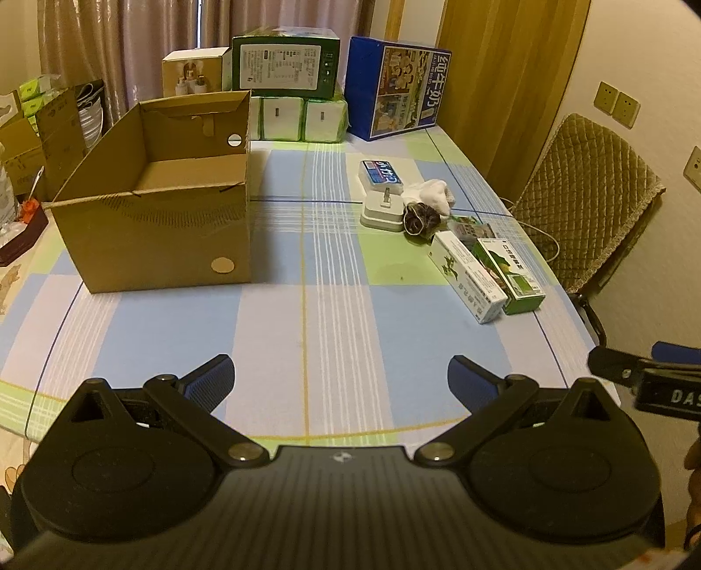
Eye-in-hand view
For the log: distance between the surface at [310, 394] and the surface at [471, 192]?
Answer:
About 19.2 inches
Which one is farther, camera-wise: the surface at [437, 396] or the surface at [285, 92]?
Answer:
The surface at [285, 92]
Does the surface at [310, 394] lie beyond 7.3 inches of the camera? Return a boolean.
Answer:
True
